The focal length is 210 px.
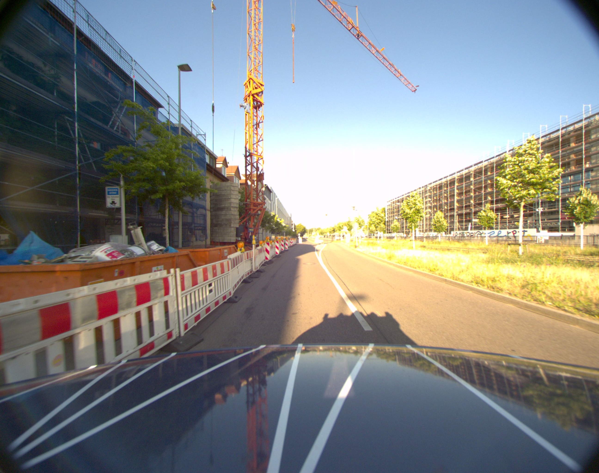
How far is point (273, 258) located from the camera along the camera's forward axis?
15396mm

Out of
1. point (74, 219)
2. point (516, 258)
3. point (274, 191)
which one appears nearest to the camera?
point (74, 219)

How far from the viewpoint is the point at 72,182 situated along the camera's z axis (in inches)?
286

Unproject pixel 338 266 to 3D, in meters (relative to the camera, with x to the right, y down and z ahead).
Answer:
(2.03, 1.47, 11.18)

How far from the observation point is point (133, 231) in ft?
32.2

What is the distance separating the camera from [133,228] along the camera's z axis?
9.76 m

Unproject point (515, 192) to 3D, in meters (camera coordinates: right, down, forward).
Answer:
(10.51, -2.29, 10.31)

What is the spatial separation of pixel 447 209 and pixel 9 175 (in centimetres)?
9767

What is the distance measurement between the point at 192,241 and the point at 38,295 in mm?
16709

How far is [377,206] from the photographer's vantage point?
99.1 feet

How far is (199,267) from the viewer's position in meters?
6.30

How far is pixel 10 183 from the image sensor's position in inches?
244

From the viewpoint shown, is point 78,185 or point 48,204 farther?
point 78,185

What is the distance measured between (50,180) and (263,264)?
8524mm

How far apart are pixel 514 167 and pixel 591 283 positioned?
7.56 meters

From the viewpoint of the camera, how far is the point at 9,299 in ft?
8.61

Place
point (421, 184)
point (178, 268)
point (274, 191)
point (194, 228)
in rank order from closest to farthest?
point (178, 268), point (194, 228), point (274, 191), point (421, 184)

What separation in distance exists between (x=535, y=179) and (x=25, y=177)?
63.4ft

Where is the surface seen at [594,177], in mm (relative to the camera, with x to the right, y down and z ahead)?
(46619, -9684, 33421)

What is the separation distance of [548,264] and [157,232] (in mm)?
20777

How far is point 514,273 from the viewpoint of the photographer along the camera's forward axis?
7.46m

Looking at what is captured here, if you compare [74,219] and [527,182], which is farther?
[527,182]

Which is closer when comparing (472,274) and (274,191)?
(472,274)
